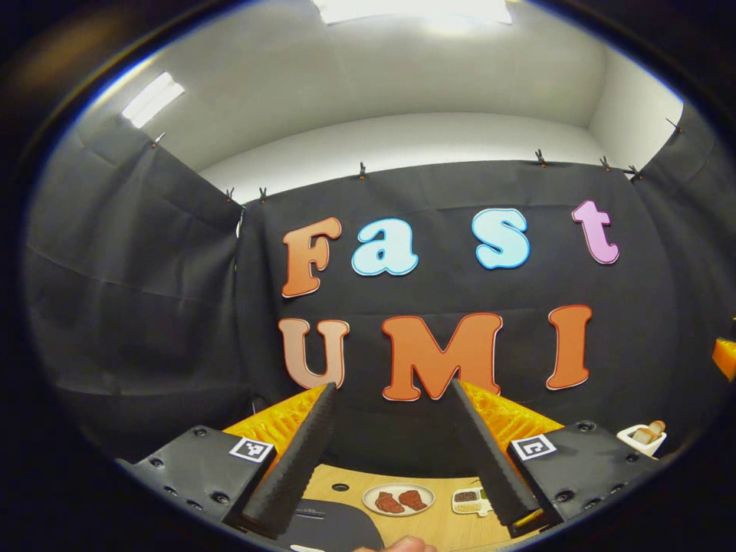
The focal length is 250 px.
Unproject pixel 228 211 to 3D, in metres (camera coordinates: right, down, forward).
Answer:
(-0.772, -0.395, 1.155)

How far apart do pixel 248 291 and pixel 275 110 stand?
5.539 ft

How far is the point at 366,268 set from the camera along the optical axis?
0.850 metres

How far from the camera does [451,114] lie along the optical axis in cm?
162.4

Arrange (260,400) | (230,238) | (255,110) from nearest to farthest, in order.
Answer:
(260,400)
(230,238)
(255,110)

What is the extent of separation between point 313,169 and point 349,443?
1.735 m

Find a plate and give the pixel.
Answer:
(397,499)

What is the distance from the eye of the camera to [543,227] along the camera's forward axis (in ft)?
2.154

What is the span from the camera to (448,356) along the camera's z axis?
652mm

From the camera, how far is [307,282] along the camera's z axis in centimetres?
94.7

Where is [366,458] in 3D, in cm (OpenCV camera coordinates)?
(-2.5, 75.3, 65.8)

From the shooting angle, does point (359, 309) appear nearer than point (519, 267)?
No

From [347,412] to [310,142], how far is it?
1982 millimetres

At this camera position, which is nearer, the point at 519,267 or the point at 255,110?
the point at 519,267

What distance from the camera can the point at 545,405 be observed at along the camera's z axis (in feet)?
1.670

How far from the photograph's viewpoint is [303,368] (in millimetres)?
863

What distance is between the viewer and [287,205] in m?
1.164

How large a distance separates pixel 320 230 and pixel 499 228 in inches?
27.33
